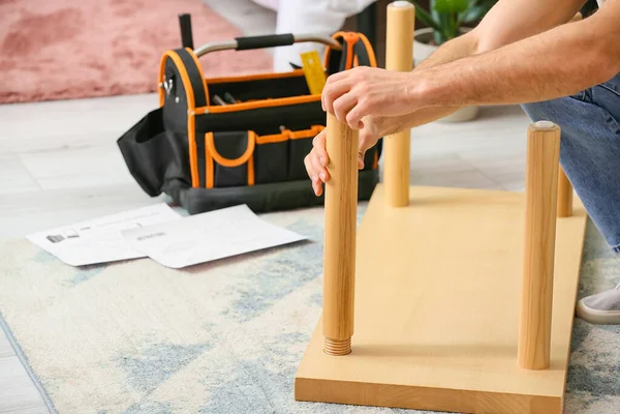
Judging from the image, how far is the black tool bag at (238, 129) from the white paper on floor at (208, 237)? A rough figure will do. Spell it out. twenty centimetres
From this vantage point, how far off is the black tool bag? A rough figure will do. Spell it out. two hundred fifty-four centimetres
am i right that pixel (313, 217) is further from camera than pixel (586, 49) yep
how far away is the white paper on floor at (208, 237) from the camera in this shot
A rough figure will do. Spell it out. two hundred forty-four centimetres
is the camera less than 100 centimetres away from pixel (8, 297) nope
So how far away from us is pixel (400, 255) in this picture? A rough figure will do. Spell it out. two hundred twenty-eight centimetres
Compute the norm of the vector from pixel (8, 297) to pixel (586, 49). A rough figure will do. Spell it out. ninety-five centimetres
